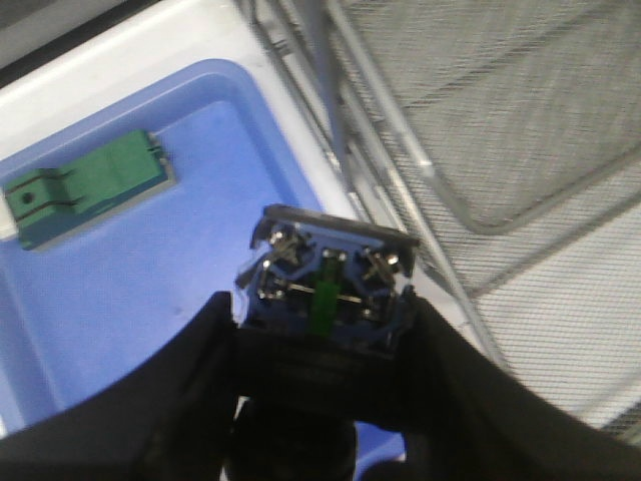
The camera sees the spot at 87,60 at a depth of 414 mm.
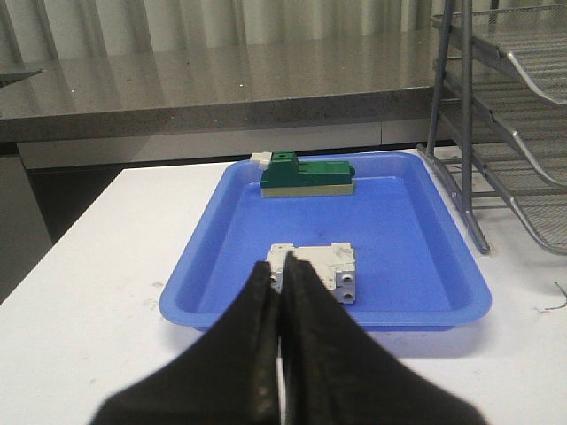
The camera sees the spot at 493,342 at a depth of 324 mm.
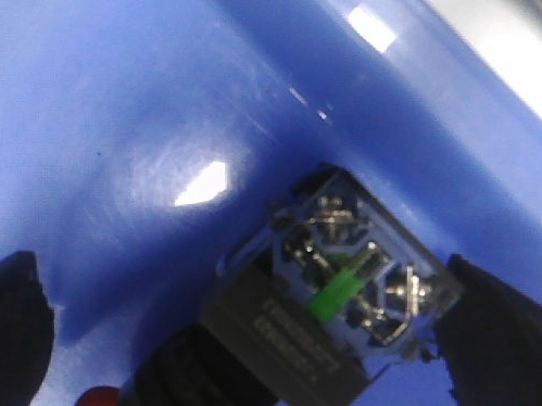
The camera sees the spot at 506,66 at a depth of 125 mm.
